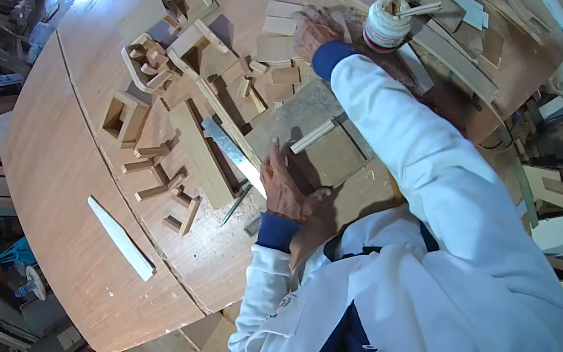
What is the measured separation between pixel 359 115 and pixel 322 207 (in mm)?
226

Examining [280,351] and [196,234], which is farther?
[196,234]

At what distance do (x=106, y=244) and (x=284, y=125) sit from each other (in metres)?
0.635

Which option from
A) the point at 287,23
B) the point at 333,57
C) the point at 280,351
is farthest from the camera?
the point at 287,23

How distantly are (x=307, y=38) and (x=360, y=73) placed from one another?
11.1 centimetres

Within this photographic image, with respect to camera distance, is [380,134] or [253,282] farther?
[253,282]

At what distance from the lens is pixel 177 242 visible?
60.2 centimetres

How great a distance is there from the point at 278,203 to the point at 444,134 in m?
0.281

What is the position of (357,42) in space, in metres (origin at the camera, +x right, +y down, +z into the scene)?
(0.156, -0.278, 0.477)

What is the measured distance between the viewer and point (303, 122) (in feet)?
1.580

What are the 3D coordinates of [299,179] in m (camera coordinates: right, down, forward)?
(0.033, 0.007, 0.478)

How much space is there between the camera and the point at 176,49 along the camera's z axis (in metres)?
0.489

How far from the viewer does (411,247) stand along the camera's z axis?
1.285 ft

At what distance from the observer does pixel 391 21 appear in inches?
13.75

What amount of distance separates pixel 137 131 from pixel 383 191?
586 mm

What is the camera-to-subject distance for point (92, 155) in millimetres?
633

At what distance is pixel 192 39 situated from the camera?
47.9cm

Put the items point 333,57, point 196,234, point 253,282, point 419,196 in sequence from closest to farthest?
point 419,196 → point 333,57 → point 253,282 → point 196,234

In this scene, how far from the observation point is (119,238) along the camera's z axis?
2.088 feet

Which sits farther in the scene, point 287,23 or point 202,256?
point 202,256

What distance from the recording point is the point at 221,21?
0.534m

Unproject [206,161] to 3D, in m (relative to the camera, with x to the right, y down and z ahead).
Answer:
(-0.157, -0.032, 0.538)

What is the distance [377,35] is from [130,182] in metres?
0.669
